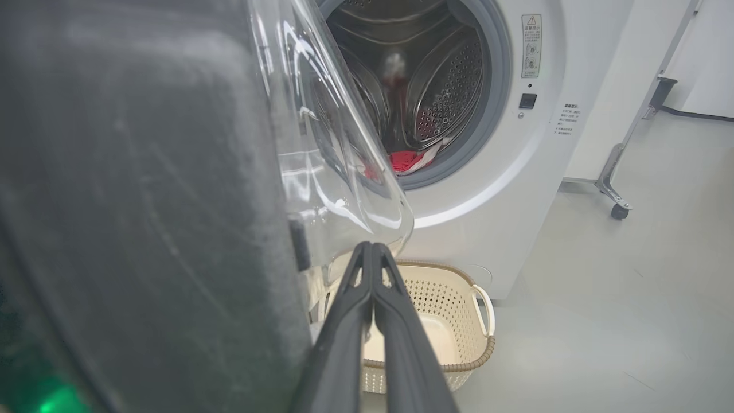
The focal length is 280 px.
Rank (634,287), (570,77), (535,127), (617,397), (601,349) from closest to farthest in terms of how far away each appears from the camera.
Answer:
(570,77)
(535,127)
(617,397)
(601,349)
(634,287)

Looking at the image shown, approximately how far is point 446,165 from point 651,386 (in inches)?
23.19

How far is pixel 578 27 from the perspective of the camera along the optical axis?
33.1 cm

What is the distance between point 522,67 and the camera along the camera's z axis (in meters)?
0.378

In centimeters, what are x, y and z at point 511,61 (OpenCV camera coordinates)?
(19.5, -21.7, 37.6)

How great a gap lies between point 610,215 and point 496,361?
0.861 meters

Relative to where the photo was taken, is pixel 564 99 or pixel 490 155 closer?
pixel 564 99

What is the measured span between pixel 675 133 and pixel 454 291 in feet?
8.998

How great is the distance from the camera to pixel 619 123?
948 millimetres

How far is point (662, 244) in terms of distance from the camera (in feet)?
2.907

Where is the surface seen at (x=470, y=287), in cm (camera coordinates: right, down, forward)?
(19.1, 12.7, 52.4)

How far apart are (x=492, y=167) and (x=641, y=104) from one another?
891 millimetres

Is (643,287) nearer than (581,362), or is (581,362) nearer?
(581,362)

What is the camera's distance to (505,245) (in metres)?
0.536

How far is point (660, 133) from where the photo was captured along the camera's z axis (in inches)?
77.93

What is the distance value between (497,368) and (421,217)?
331 millimetres

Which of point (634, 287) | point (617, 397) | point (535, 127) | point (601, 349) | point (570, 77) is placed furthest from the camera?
point (634, 287)

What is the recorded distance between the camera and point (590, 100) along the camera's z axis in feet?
1.246

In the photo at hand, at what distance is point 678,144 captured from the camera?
1.792 metres

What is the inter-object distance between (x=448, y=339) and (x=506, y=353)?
0.117m

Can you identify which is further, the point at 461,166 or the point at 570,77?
the point at 461,166

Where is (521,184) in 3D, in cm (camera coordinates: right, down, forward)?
(25.1, -5.8, 45.8)

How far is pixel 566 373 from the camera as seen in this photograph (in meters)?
0.532
